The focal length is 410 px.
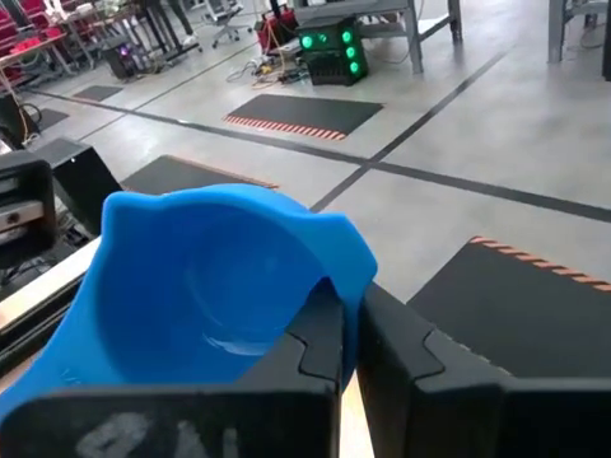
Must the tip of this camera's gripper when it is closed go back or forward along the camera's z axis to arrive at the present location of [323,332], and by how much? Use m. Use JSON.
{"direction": "back", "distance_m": 0.035}

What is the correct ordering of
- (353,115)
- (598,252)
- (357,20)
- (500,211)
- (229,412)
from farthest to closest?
(357,20) → (353,115) → (500,211) → (598,252) → (229,412)

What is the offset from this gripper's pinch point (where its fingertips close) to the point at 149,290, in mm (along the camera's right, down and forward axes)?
(-56, -1, 7)

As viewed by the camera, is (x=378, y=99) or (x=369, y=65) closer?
(x=378, y=99)

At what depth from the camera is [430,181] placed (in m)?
2.038

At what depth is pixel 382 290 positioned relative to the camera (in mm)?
99

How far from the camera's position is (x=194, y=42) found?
5861 mm

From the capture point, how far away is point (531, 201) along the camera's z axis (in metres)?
1.709

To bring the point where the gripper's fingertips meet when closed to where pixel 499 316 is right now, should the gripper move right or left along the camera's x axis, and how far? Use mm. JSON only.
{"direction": "right", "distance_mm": 611}

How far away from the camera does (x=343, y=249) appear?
94 mm

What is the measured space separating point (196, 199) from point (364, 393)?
5.9cm

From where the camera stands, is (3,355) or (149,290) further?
(3,355)

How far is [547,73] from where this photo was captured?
2540 millimetres

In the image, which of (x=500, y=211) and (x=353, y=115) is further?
(x=353, y=115)

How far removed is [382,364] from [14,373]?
1.942 ft

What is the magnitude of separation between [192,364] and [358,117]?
2892mm

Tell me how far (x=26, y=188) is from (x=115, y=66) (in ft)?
21.300

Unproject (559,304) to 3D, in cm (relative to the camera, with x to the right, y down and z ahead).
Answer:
(80.1, 23.8, 127.1)

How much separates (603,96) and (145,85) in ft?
16.181

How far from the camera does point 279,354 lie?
0.066m

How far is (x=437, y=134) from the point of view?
7.797 ft

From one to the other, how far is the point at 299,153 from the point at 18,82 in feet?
17.814

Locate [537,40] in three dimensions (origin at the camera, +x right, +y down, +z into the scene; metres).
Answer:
(1.716, -1.395, 2.967)

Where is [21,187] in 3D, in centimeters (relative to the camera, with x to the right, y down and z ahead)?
(-15.5, -2.3, 22.5)

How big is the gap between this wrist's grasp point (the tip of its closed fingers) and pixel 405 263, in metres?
1.595

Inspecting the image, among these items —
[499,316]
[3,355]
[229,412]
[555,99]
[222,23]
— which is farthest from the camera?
[222,23]

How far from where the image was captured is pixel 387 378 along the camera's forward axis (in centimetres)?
7.5
